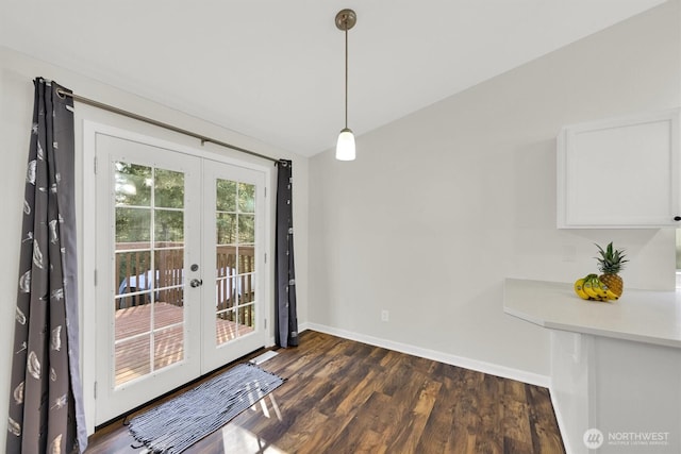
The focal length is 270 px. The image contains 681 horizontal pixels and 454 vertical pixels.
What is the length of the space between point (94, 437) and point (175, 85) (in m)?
2.43

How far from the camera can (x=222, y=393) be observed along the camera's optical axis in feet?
7.25

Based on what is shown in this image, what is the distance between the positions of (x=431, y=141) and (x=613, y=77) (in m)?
1.43

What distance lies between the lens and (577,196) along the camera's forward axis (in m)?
2.04

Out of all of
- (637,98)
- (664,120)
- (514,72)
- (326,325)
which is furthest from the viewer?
(326,325)

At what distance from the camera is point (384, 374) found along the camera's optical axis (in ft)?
8.39

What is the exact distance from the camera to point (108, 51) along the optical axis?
161 centimetres

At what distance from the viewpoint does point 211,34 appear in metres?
1.67

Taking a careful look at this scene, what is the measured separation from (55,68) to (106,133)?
1.30 ft

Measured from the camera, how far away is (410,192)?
2988mm

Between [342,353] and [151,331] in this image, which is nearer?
[151,331]

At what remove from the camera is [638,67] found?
209cm

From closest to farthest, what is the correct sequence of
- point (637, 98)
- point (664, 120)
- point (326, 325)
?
point (664, 120)
point (637, 98)
point (326, 325)

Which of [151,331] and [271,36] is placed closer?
[271,36]

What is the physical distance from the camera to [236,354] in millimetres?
2752

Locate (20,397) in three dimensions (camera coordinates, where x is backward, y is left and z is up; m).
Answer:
(-1.45, 1.71, -0.91)

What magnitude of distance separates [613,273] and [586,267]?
2.12 ft

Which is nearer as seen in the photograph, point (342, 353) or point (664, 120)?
point (664, 120)

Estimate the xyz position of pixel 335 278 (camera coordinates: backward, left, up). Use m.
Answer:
(-3.47, 0.06, -0.65)

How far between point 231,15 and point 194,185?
52.1 inches

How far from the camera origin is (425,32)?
1.94m

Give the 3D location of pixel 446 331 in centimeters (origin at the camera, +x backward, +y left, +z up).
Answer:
(-280, -109, -107)

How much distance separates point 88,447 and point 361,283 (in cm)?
252
